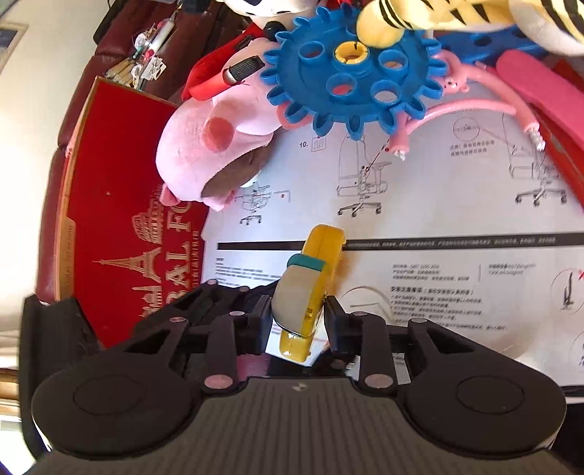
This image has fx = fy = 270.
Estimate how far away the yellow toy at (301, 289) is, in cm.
13.8
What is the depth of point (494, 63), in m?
0.148
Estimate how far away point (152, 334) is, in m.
0.075
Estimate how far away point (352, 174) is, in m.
0.255
